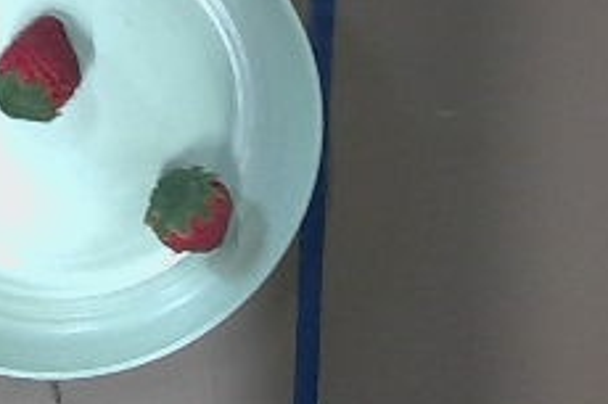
Which vertical rule-of-thirds line is the strawberry near <35, 72> farther from: left or right?
Right

After setting the jaws for the strawberry near <35, 72> and then reaching for the plate near <30, 270>, is the jaw gap too wide or too narrow?
Too narrow

If the camera can't move and both are equally far away, which of the strawberry near <35, 72> or the plate near <30, 270> would need a more telephoto setting to fill the picture?
The strawberry

